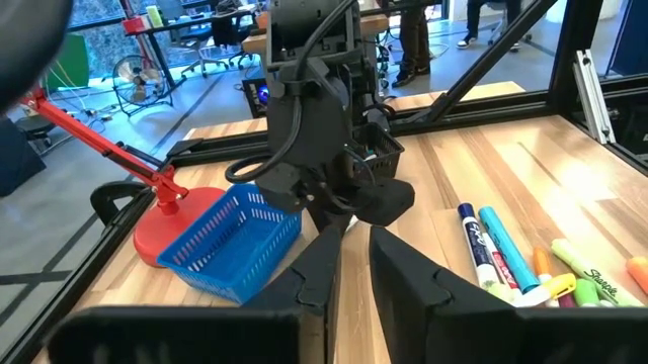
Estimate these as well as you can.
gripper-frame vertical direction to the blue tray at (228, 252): down
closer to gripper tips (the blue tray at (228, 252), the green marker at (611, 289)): the green marker
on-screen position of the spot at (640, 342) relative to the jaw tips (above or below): below
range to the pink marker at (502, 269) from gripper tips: 278 millimetres
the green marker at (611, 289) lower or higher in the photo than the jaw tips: lower
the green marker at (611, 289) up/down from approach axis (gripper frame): down by 126 millimetres
